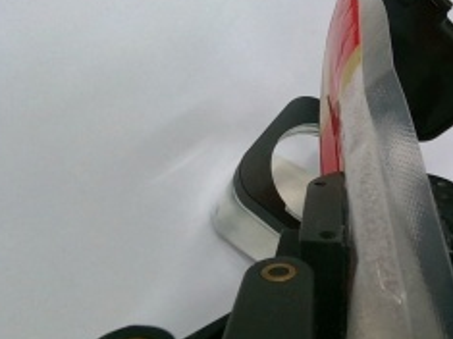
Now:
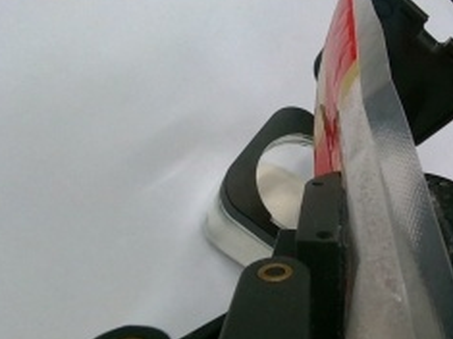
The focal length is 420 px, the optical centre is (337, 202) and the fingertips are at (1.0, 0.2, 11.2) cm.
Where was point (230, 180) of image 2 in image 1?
[244, 168]
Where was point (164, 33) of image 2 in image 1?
[176, 22]
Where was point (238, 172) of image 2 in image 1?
[252, 160]
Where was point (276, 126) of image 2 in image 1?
[291, 115]
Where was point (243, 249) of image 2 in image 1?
[255, 240]
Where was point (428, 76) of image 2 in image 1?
[448, 65]
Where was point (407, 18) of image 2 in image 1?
[431, 5]
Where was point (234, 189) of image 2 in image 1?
[248, 177]
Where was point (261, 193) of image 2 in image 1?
[275, 182]
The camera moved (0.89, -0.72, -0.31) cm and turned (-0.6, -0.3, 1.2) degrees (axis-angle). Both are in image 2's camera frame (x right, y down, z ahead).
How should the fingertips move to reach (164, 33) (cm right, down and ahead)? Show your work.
Match in image 1: (176, 22)
Lens distortion: small
Without the rotation = (176, 22) rotated by (0.6, 0.3, -1.2) degrees = (174, 21)
Disparity in y = 21 − 33 = -12 px
Pixels from centre = 21 − 202 = -181 px
Depth = (focal length × move down − pixels from centre × move ahead) ÷ disparity = (420 × (-0.72) − (-181) × (-0.31)) ÷ (-12) = (-302.4 − 56.11) ÷ (-12) = -358.51 ÷ (-12) = 29.9 cm
Right of the camera ≈ -12.4 cm
Down from the camera ≈ -12.1 cm
Offset = (right, down, depth) − fingertips = (-12.4, -12.1, 29.9) − (1.0, 0.2, 11.2) = (-13.4, -12.3, 18.7) cm
Is that point where the fingertips would close? no
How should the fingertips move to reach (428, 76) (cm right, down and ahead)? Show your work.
Match in image 1: (448, 65)
Lens distortion: small
Without the rotation = (448, 65) rotated by (0.6, 0.3, -1.2) degrees = (448, 58)
Disparity in x = 448 − 428 = 20 px
Pixels from centre = 448 − 337 = 111 px
Depth = (focal length × move right − pixels from centre × move ahead) ÷ disparity = (420 × 0.89 − 111 × (-0.31)) ÷ 20 = (373.8 − (-34.41)) ÷ 20 = 408.21 ÷ 20 = 20.4 cm
Right of the camera = (x − centre x) × depth ÷ focal length = (428 − 337) × 20.4 ÷ 420 = 4.4 cm
Down from the camera = (y − centre y) × depth ÷ focal length = (76 − 202) × 20.4 ÷ 420 = -6.1 cm
Offset = (right, down, depth) − fingertips = (4.4, -6.1, 20.4) − (1.0, 0.2, 11.2) = (3.4, -6.3, 9.2) cm
Is that point where the fingertips would close? no
